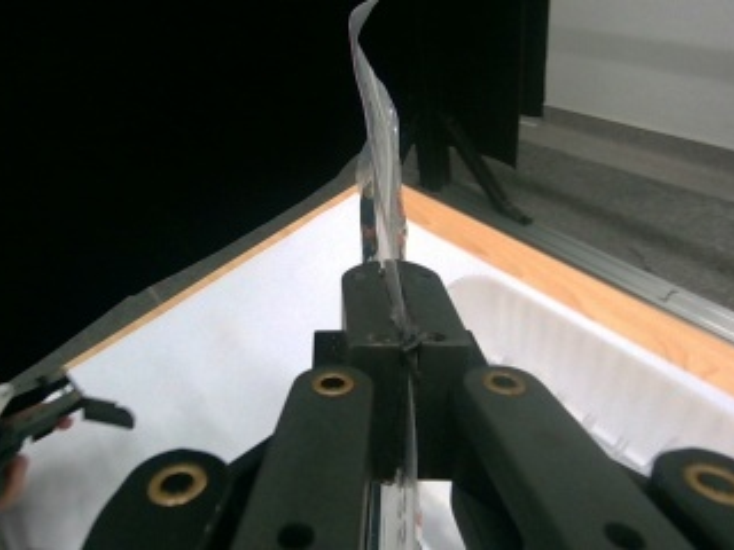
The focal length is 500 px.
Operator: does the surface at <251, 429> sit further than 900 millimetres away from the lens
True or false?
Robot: False
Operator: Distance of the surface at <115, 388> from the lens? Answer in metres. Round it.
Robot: Somewhere near 0.49 metres.
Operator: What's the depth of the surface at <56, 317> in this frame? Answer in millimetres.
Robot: Around 1258 millimetres.
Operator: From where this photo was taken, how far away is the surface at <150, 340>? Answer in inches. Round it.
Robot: 21 inches, roughly.
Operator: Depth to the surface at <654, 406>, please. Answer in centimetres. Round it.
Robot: About 32 centimetres.
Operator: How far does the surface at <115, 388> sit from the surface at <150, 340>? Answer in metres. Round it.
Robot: Around 0.06 metres.
